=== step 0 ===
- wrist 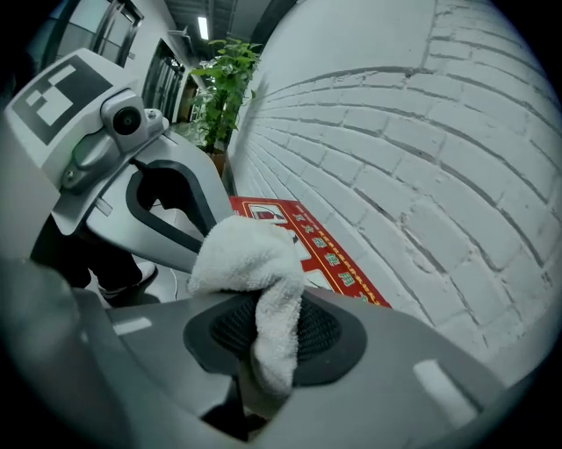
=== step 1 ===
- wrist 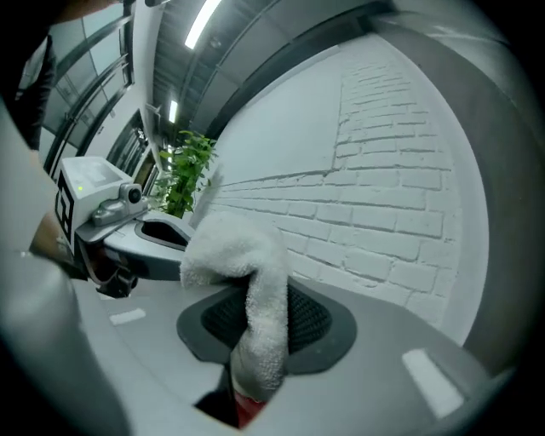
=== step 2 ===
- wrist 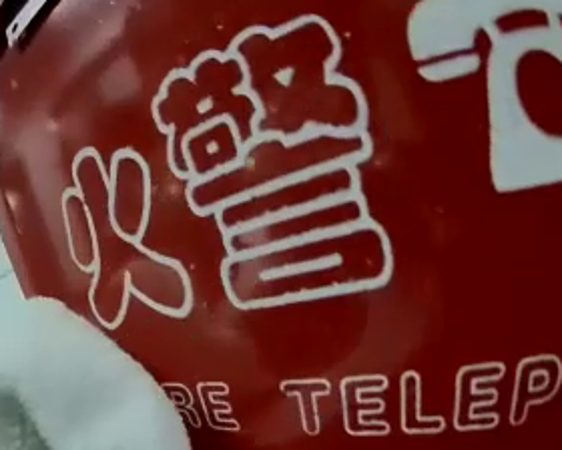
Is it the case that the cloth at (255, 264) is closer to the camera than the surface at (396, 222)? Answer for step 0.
Yes
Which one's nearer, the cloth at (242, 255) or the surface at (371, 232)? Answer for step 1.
The cloth at (242, 255)
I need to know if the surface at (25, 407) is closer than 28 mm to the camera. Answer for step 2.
No
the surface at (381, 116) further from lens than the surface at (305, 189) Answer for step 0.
No
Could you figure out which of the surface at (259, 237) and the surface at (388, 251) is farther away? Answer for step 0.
The surface at (388, 251)
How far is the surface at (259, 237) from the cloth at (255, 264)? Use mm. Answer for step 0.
22 mm
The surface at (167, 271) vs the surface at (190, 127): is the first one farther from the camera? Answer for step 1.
No
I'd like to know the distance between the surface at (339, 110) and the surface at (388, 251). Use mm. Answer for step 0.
372 mm
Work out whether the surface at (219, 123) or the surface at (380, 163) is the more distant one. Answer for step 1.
The surface at (219, 123)
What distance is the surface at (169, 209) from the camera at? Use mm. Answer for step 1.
1108 mm
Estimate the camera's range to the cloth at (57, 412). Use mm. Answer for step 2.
56 mm
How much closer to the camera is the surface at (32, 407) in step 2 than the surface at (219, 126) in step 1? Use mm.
3012 mm
